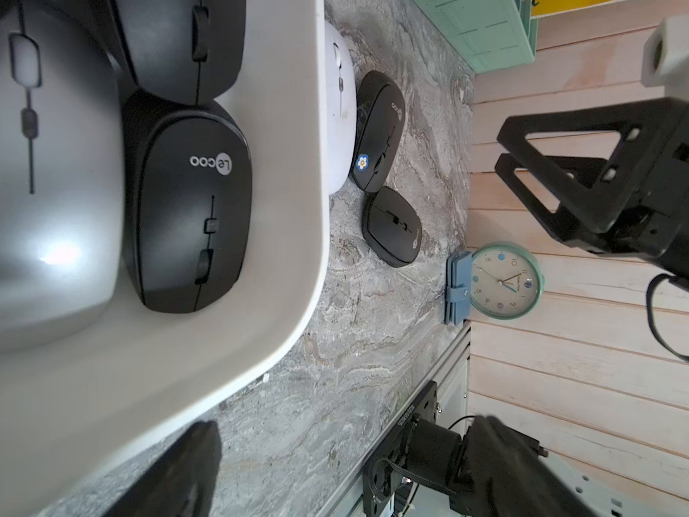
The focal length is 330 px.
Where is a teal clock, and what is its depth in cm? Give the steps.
Position in the image: (502, 282)
Edges: (505, 319), (508, 243)
Span in the image = √((508 - 505)² + (319 - 243)²) = 76 px
Real span ≈ 12.5 cm
Depth = focal length · real span / span in the image = 330 · 12.5 / 76 = 54.3 cm
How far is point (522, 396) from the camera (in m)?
0.65
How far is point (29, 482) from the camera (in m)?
0.08
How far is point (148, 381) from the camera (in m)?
0.12
